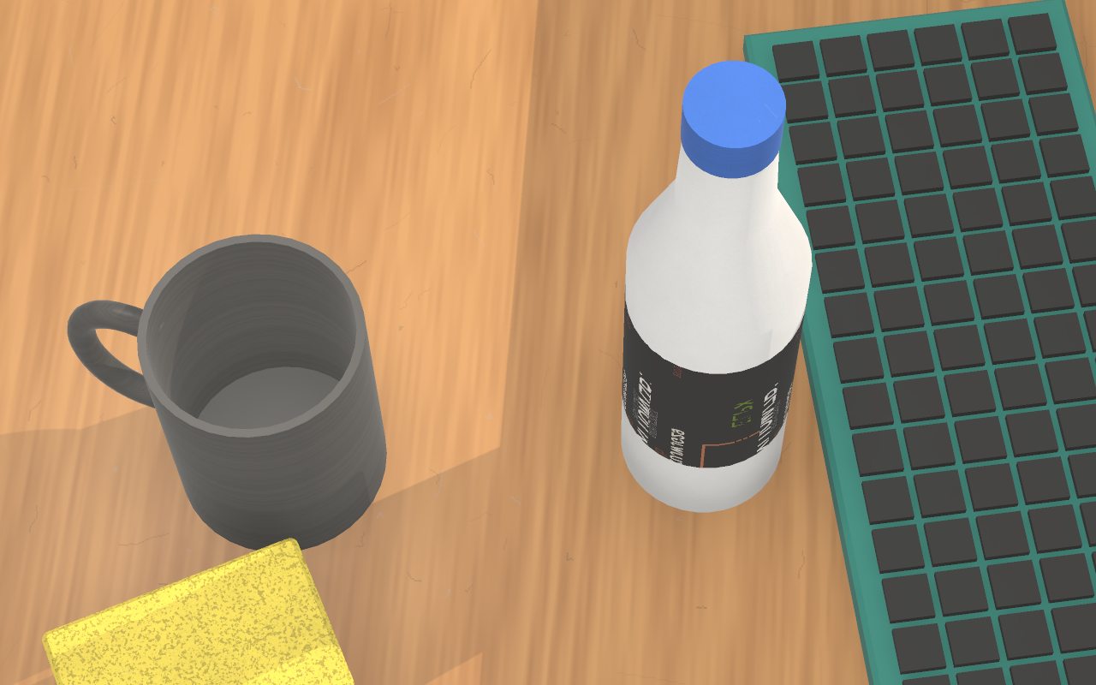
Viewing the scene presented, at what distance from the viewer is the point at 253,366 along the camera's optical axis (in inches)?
36.68

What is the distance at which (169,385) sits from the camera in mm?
880

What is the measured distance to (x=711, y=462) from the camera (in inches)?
34.35

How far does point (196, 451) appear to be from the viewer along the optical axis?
33.11 inches

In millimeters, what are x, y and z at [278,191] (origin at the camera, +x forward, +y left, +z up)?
(977, 106, 59)

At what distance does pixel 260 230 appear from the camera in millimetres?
969

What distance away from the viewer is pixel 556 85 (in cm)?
99.7

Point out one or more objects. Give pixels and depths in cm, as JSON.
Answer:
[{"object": "bottle", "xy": [715, 302], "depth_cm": 77.8}]

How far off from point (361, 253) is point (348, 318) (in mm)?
100

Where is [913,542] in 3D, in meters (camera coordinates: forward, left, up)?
(0.887, -0.130, -0.071)

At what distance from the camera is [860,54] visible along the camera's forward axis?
3.220ft

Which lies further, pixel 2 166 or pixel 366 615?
pixel 2 166

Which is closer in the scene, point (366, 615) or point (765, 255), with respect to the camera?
point (765, 255)

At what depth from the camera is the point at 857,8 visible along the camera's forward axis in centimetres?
101.2

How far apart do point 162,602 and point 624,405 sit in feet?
0.577

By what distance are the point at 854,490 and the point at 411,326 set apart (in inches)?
7.10

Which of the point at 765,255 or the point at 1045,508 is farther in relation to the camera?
the point at 1045,508

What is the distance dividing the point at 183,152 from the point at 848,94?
0.864 ft
